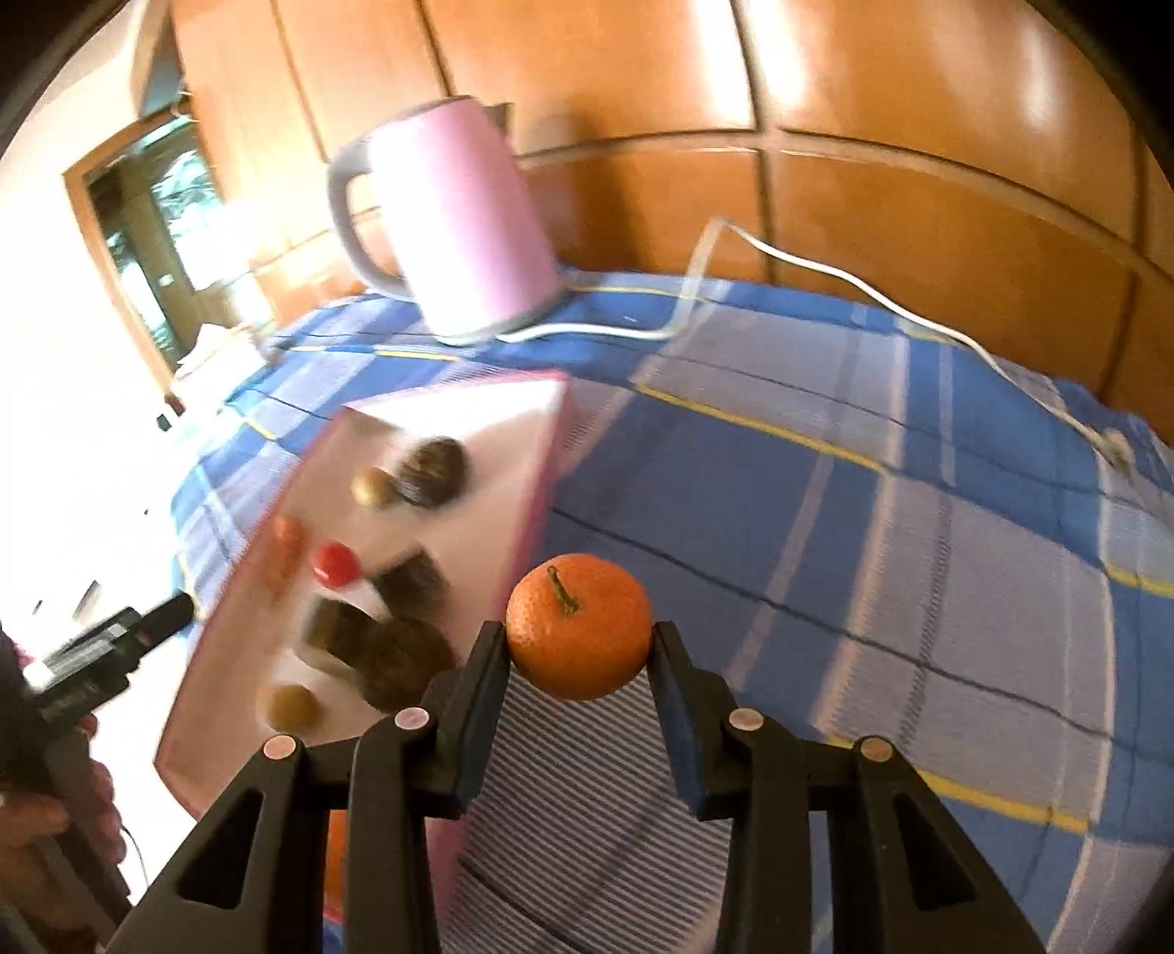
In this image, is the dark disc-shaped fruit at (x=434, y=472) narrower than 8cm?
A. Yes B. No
A. Yes
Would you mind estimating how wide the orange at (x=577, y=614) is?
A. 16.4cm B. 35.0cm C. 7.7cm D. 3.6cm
D. 3.6cm
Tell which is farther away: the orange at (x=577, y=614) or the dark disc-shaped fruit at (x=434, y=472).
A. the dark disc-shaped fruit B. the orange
A. the dark disc-shaped fruit
